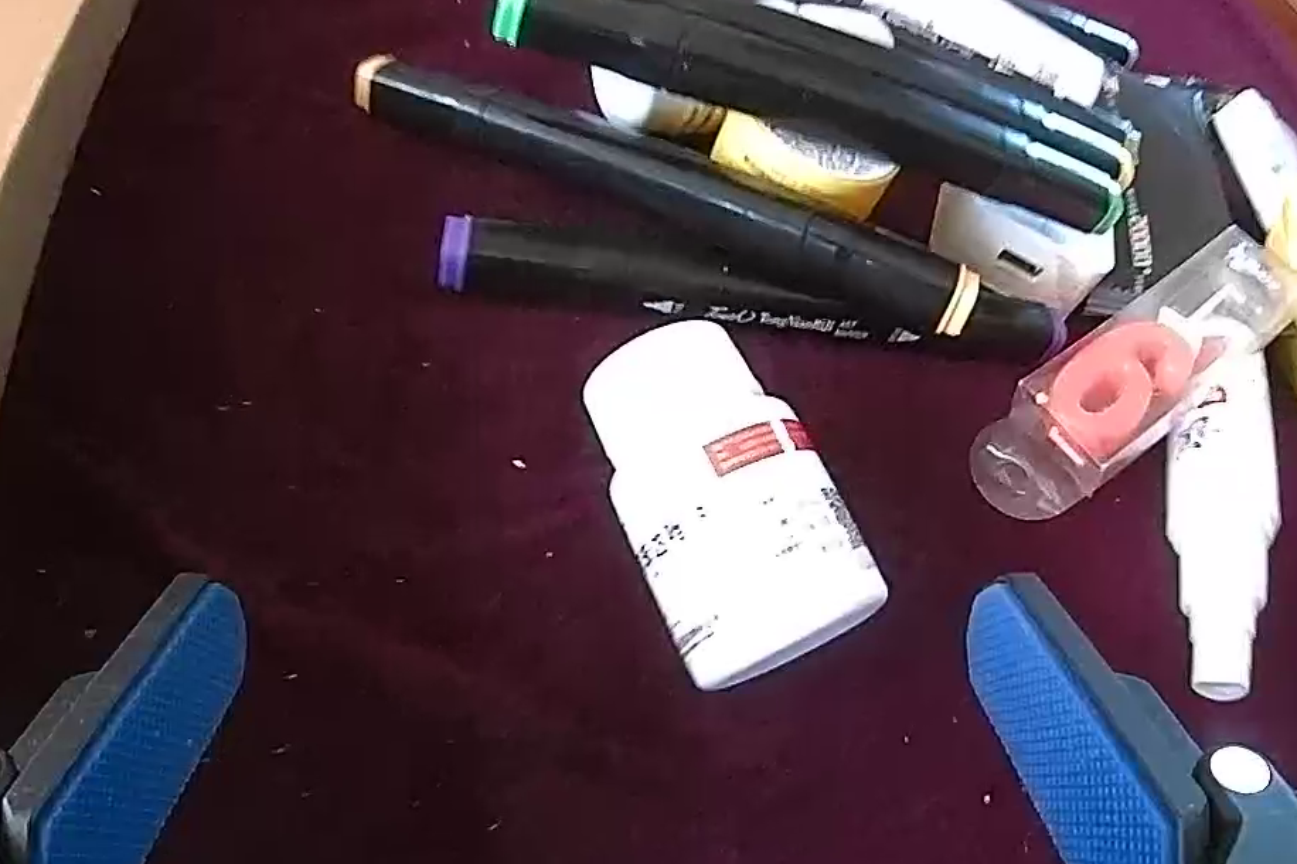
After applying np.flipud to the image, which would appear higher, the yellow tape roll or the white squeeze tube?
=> The white squeeze tube.
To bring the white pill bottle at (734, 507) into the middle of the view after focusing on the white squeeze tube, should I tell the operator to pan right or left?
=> Left.
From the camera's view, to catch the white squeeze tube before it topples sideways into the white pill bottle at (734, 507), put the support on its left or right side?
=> Left.
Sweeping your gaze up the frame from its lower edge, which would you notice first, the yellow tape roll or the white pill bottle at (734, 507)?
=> The white pill bottle.
